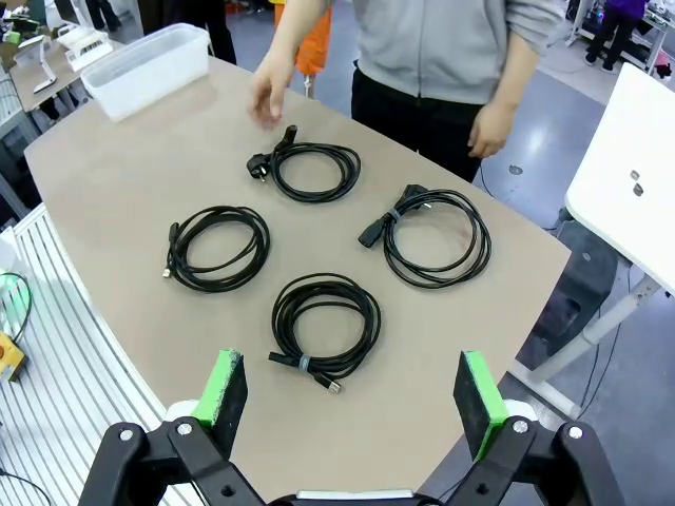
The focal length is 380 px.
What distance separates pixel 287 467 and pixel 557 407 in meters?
1.242

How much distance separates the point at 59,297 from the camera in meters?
0.687

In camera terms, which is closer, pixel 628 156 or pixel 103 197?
pixel 103 197

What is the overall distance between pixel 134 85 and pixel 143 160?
0.726ft

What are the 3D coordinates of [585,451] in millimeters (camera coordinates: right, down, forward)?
(62, 47, 73)

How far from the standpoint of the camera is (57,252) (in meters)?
0.758

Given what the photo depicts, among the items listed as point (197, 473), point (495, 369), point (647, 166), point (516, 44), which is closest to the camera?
point (197, 473)

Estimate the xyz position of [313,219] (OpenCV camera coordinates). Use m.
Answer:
(-0.040, -0.066, 0.600)

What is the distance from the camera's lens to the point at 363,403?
0.441m

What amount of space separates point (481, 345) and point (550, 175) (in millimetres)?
1880

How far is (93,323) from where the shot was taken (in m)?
0.654

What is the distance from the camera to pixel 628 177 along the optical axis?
2.255ft

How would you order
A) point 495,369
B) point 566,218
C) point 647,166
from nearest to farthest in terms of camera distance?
point 495,369, point 647,166, point 566,218

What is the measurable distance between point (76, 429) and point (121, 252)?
13.66 inches

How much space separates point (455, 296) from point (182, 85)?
32.41 inches

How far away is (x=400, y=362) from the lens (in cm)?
47.0

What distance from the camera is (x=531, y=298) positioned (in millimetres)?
516

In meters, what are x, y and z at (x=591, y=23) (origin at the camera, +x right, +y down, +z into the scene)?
(2.885, -2.727, 3.048)

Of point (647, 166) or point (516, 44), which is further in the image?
point (647, 166)

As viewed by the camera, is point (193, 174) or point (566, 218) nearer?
point (193, 174)

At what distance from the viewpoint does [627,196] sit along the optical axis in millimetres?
653

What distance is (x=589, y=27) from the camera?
3101 mm

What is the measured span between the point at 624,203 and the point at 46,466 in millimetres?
1271
